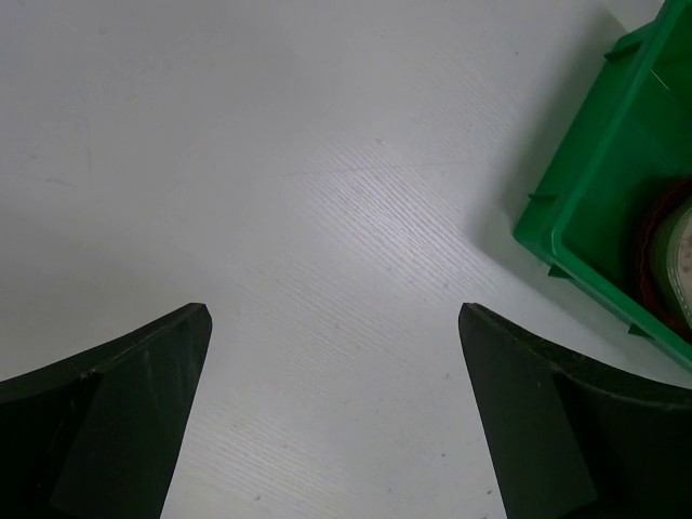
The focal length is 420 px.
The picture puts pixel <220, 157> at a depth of 29.0 cm.
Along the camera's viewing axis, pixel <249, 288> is 30.5 cm out.
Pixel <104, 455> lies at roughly 8.7 cm from the camera.
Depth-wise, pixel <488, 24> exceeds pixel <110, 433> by 25.5 cm.
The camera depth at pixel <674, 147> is 42.1 cm.
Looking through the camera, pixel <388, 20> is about 31.7 cm away.
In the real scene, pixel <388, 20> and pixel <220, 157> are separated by 16.5 cm, point to point.
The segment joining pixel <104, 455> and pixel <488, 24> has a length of 38.7 cm.
